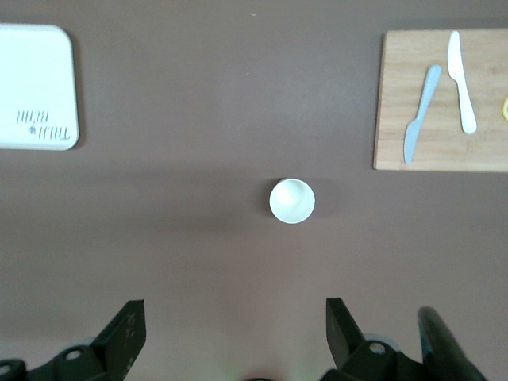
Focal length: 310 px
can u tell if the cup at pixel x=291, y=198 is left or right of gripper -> Relative to the gripper, the cup at pixel x=291, y=198 is on the right.
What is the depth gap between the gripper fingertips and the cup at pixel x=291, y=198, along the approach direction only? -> The forward distance from the fingertips along the tool axis to the cup at pixel x=291, y=198 is 0.40 m.
